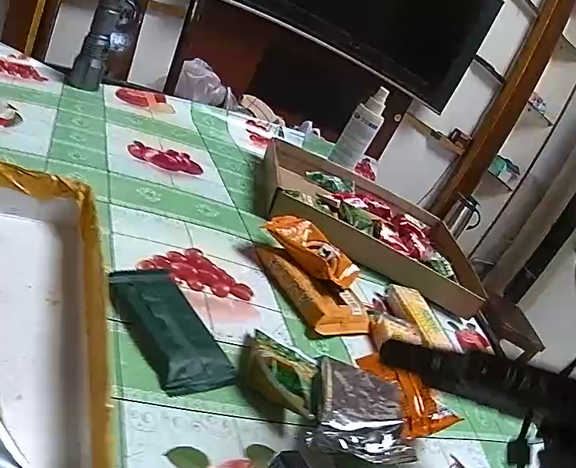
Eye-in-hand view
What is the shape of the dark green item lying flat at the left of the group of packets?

It is a flat, elongated rectangle.

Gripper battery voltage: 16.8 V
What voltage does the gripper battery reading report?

The gripper battery reading reports 16.8 V.

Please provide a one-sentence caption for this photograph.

Assorted wrapped packets lie on a patterned tablecloth beside an open cardboard box.

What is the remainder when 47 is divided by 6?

The remainder when 47 is divided by 6 is 5.

I'd like the distance from the camera to the surface at (257, 250). A rough figure will do. Reply in plain English.

The surface at (257, 250) has a depth from the camera of 42 cm.

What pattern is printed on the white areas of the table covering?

Red fruit-like motifs

